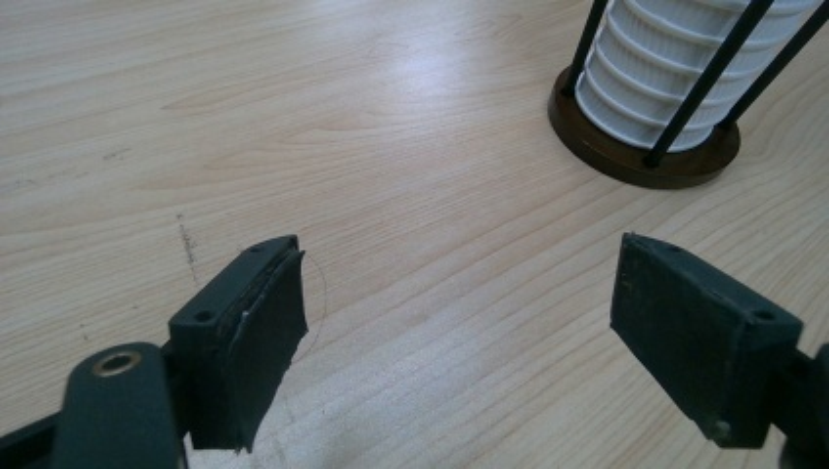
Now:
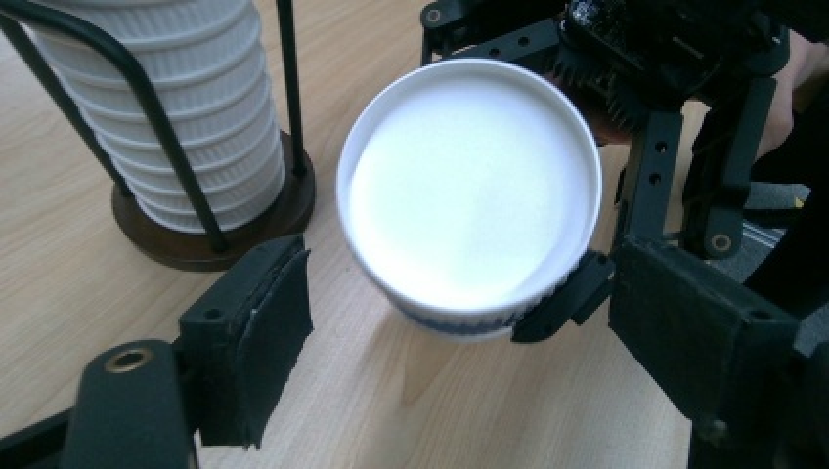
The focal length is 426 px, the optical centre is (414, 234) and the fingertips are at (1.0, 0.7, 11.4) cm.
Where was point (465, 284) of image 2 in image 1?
out of view
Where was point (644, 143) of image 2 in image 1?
out of view
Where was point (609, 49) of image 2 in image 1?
out of view
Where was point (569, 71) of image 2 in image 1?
out of view
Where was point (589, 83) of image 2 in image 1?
out of view
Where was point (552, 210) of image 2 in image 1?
out of view
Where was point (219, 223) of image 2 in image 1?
[672, 142]
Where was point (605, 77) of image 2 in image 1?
out of view
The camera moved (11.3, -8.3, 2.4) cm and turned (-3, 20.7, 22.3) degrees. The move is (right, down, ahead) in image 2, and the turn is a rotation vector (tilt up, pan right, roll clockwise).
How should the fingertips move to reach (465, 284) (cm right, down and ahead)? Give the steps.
Same point in image 1: out of view, so can't triangulate
Estimated depth: about 11.9 cm
Right of the camera = (x - centre x) * depth / focal length = (465 - 414) * 11.9 / 426 = 1.4 cm
Down from the camera = (y - centre y) * depth / focal length = (284 - 234) * 11.9 / 426 = 1.4 cm
From the fingertips = (right, down, depth) - fingertips = (1.4, 1.4, 11.9) - (1.0, 0.7, 11.4) = (0.4, 0.7, 0.5) cm
Between the fingers? yes
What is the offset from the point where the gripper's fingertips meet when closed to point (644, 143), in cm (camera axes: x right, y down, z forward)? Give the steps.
Same point in image 1: out of view, so can't triangulate
Estimated depth: about 12.9 cm
Right of the camera = (x - centre x) * depth / focal length = (644 - 414) * 12.9 / 426 = 7.0 cm
Down from the camera = (y - centre y) * depth / focal length = (143 - 234) * 12.9 / 426 = -2.8 cm
From the fingertips = (right, down, depth) - fingertips = (7.0, -2.8, 12.9) - (1.0, 0.7, 11.4) = (6.0, -3.5, 1.5) cm
Between the fingers? no
